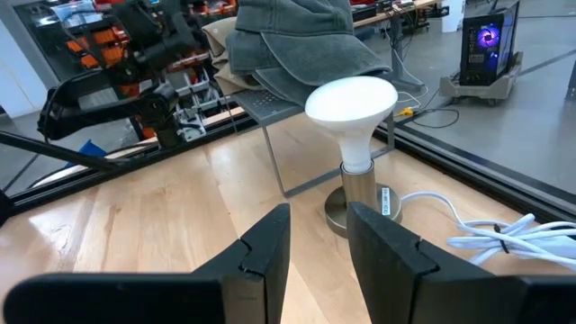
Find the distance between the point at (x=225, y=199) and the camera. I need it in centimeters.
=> It's about 49.0 cm away.
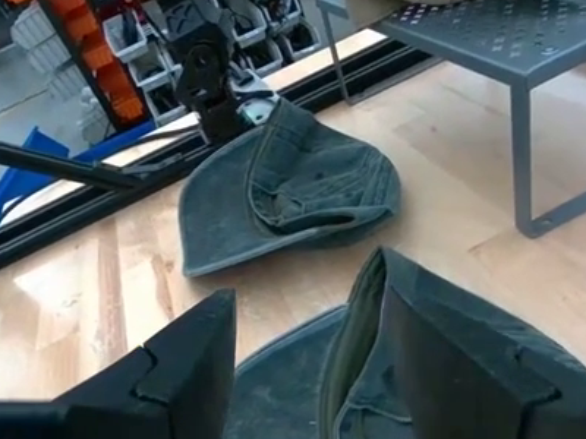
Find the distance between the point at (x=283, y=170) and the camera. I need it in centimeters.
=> It's about 49.6 cm away.
